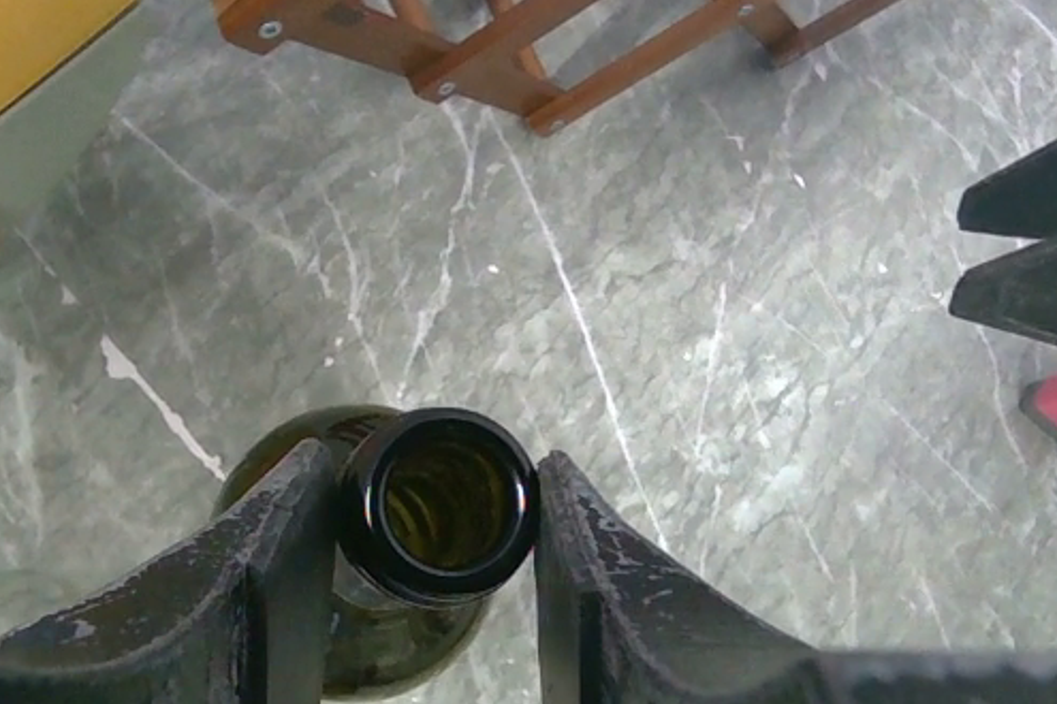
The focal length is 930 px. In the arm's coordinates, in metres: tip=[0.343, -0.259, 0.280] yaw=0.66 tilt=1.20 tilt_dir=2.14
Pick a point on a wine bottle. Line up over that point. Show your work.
Wine bottle: pixel (440, 504)
Where the gripper would land: (442, 463)
Error right in the image: about -0.002 m
Error up in the image: about -0.007 m
Image right, in the arm's axes = (cos(yaw), sin(yaw)) = (cos(0.66), sin(0.66)) = (0.790, 0.613)
Image up, in the arm's axes = (-sin(yaw), cos(yaw)) = (-0.613, 0.790)
Move = error right * image right + error up * image up = -0.002 * (0.790, 0.613) + (-0.007) * (-0.613, 0.790) = (0.003, -0.007) m
New position = tip + move = (0.343, -0.259) + (0.003, -0.007) = (0.346, -0.266) m
Length of the move = sqrt(0.003^2 + (-0.007)^2) = 0.008 m
Lined up before moving (within 0.02 m)? 0.008 < 0.02, so yes
